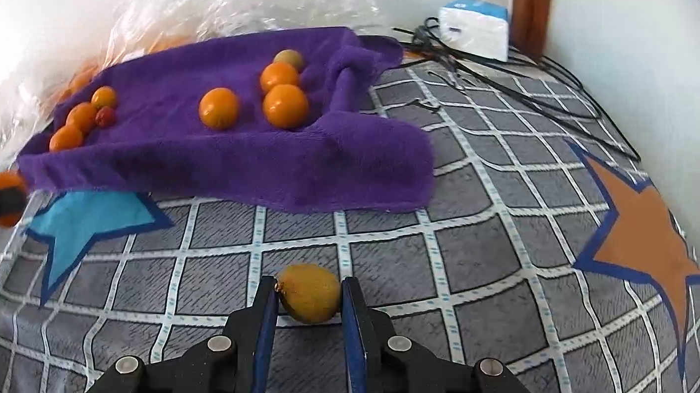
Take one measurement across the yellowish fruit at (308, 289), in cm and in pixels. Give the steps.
True span ≈ 2.3 cm
Opposite edges: (307, 263), (310, 324)
Apparent span = sqrt((310 - 307)^2 + (324 - 263)^2) = 61 px
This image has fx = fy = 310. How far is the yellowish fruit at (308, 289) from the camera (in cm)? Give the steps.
Distance = focal length * true span / apparent span = 310 * 2.3 / 61 = 11.7 cm
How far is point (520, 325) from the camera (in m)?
0.096
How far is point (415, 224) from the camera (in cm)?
14.5
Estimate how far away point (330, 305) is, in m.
0.107
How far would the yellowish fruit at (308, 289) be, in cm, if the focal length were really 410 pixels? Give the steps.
Distance = focal length * true span / apparent span = 410 * 2.3 / 61 = 15.5 cm
